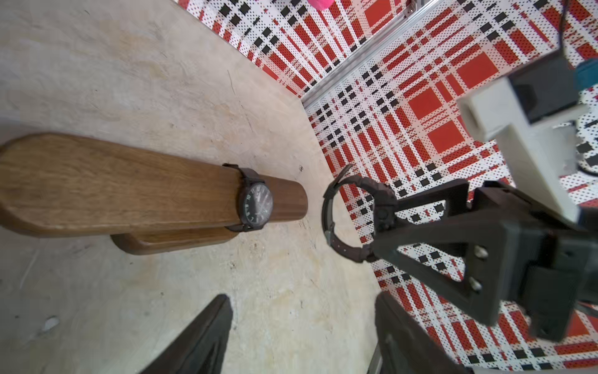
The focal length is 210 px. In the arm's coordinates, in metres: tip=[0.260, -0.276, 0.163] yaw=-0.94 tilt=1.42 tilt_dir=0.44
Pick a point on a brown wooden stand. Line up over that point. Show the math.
Brown wooden stand: at (79, 186)
Spot straight below the gripper: (147, 360)
Error right in the image ~ -0.094 m
Error up in the image ~ 0.040 m
Image right, in the arm's axes = (cos(yaw), sin(yaw)) = (cos(-0.94), sin(-0.94)) = (0.590, -0.808)
Image up, in the arm's axes = (-sin(yaw), cos(yaw)) = (0.808, 0.590)
Move = error right * image right + error up * image up = -0.094 * (0.590, -0.808) + 0.040 * (0.808, 0.590) = (-0.023, 0.100) m
Goal = tip + move = (0.260, -0.276) + (-0.023, 0.100) = (0.237, -0.176) m
Distance to move = sqrt((-0.023)**2 + 0.100**2) = 0.103 m
Already lined up (within 0.02 m)? 0.103 >= 0.02, so no
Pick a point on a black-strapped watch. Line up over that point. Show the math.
Black-strapped watch: at (254, 199)
Spot straight below the gripper: (147, 360)
Error right in the image ~ 0.000 m
Error up in the image ~ 0.100 m
Image right, in the arm's axes = (cos(yaw), sin(yaw)) = (cos(-0.94), sin(-0.94)) = (0.590, -0.808)
Image up, in the arm's axes = (-sin(yaw), cos(yaw)) = (0.808, 0.590)
Move = error right * image right + error up * image up = 0.000 * (0.590, -0.808) + 0.100 * (0.808, 0.590) = (0.081, 0.059) m
Goal = tip + move = (0.260, -0.276) + (0.081, 0.059) = (0.341, -0.217) m
Distance to move = sqrt(0.081**2 + 0.059**2) = 0.100 m
Already lined up (within 0.02 m)? 0.100 >= 0.02, so no
